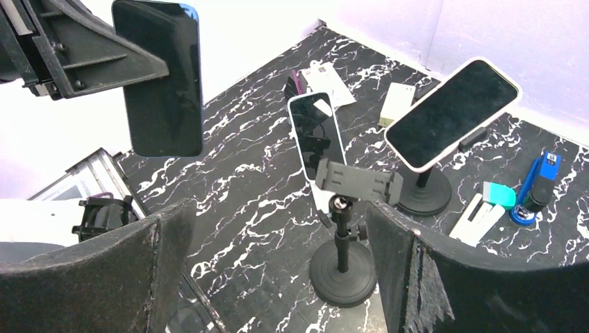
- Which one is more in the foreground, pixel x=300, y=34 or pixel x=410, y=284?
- pixel x=410, y=284
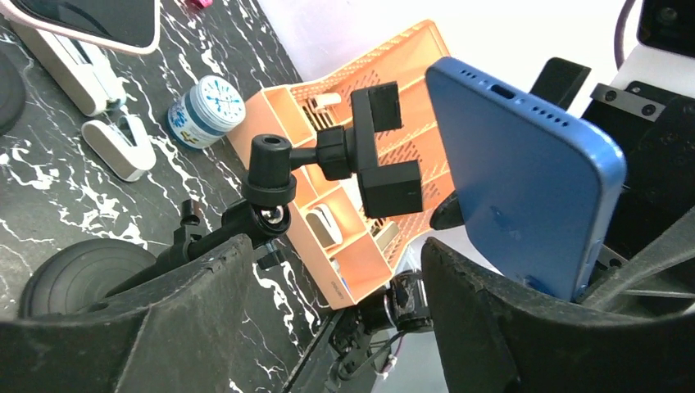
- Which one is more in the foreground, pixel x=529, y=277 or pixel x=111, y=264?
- pixel x=529, y=277
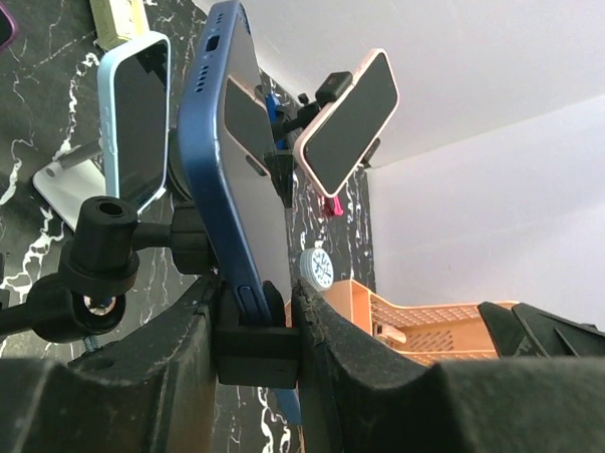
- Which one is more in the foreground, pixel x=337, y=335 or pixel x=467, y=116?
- pixel x=337, y=335
